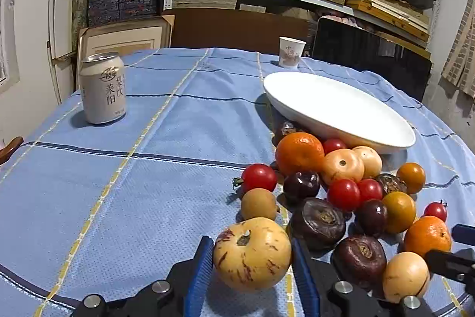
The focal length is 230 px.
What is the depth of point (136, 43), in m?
1.080
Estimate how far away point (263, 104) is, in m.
0.352
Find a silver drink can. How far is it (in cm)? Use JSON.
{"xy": [103, 80], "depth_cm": 22.3}
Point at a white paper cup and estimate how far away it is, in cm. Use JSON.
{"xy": [291, 48], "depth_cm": 53.7}
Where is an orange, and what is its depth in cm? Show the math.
Pixel: (300, 151)
Edge pixels: (275, 156), (323, 149)
Size in pixels = sqrt((323 - 275)^2 + (156 - 149)^2) = 49 px
Physical size ≈ 4.5 cm
Distance = focal length * physical size / size in pixels = 230 * 4.5 / 49 = 21.1 cm
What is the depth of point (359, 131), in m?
0.324
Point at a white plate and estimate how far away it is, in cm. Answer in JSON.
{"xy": [334, 110], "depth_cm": 36.8}
